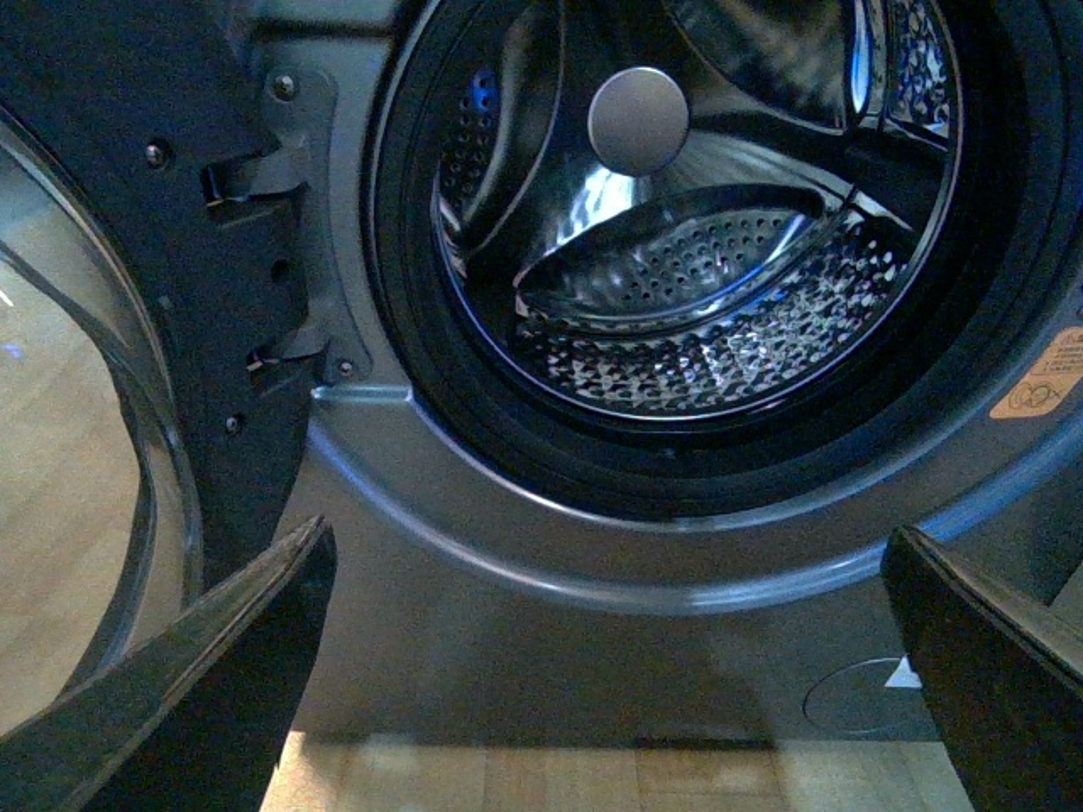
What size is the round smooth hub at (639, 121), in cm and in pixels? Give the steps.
Real size ≈ 10.8 cm
Opposite edges: (639, 68), (639, 175)
Apparent size = 175 - 68 = 107 px
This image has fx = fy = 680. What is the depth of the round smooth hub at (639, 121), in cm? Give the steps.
Distance = focal length × real size / apparent size = 680 × 10.8 / 107 = 68.6 cm
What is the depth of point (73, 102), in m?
0.212
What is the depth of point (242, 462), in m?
0.322
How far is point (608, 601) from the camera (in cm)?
46.8
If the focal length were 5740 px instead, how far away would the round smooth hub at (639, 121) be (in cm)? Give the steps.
Distance = focal length × real size / apparent size = 5740 × 10.8 / 107 = 579.4 cm
